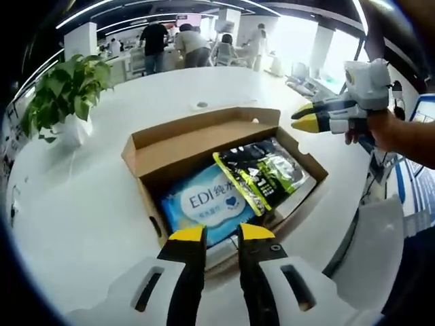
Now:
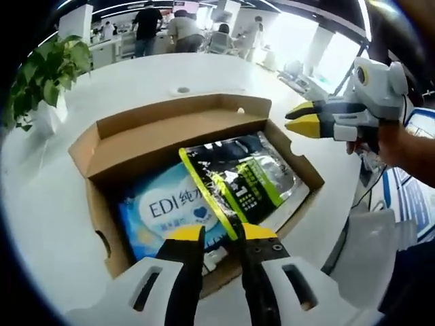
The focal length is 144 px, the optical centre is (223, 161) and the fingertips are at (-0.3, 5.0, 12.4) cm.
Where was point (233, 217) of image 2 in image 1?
[257, 201]
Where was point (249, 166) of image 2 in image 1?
[266, 164]
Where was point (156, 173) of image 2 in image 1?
[194, 173]
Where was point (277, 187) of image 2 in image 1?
[289, 179]
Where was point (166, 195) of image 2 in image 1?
[203, 189]
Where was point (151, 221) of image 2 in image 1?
[191, 211]
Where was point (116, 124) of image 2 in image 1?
[151, 136]
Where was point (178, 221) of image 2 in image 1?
[213, 209]
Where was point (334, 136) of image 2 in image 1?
[331, 130]
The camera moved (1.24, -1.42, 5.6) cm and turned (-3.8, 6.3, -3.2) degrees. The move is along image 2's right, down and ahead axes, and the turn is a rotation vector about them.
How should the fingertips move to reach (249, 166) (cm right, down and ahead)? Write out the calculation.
Same point in image 1: (266, 164)
Lens distortion: small
With the camera's turn undone = (266, 164) rotated by (3.8, -6.3, 3.2) degrees = (249, 156)
Parallax in y = 156 - 166 = -10 px
Pixels from centre = 156 - 161 = -5 px
Depth = (focal length × move down - pixels from centre × move ahead) / parallax = (144 × (-1.42) - (-5) × 5.6) / (-10) = (-204.48 - (-28)) / (-10) = -176.48 / (-10) = 17.6 cm
Right of the camera = (x - centre x) × depth / focal length = (249 - 223) × 17.6 / 144 = 3.2 cm
Down from the camera = (y - centre y) × depth / focal length = (166 - 161) × 17.6 / 144 = 0.6 cm
From the fingertips = (right, down, depth) - fingertips = (3.2, 0.6, 17.6) - (-0.3, 5.0, 12.4) = (3.5, -4.4, 5.2) cm
Between the fingers? no
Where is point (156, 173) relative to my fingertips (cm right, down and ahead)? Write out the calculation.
Same point in image 1: (194, 173)
Lens distortion: too large to triangulate
Depth by eye ≈ 17.2 cm
Right of the camera ≈ -8.6 cm
Down from the camera ≈ 1.5 cm
From the fingertips = (right, down, depth) - fingertips = (-8.6, 1.5, 17.2) - (-0.3, 5.0, 12.4) = (-8.3, -3.5, 4.8) cm
Between the fingers? no
